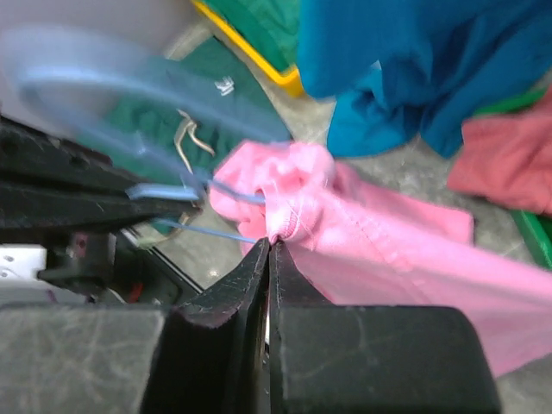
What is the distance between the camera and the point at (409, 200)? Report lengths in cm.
45.0 centimetres
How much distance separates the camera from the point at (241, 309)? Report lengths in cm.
7.3 centimetres
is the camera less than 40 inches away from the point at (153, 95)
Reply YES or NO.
YES
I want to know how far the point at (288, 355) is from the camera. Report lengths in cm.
3.1 centimetres
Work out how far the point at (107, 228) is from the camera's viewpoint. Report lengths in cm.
22.5 centimetres
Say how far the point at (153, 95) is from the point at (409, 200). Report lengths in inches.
18.3 inches
